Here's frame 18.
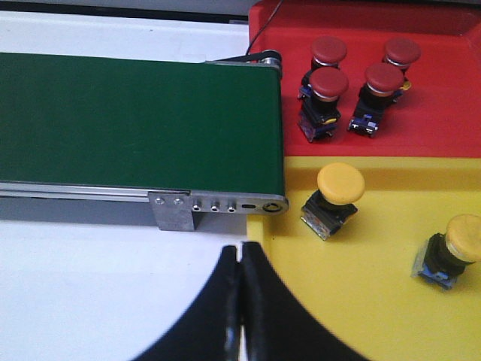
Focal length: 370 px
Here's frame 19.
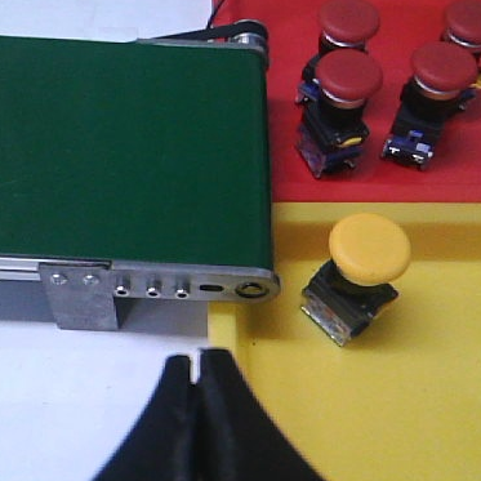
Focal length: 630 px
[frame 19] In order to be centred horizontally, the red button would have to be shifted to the left.
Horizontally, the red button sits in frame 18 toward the right.
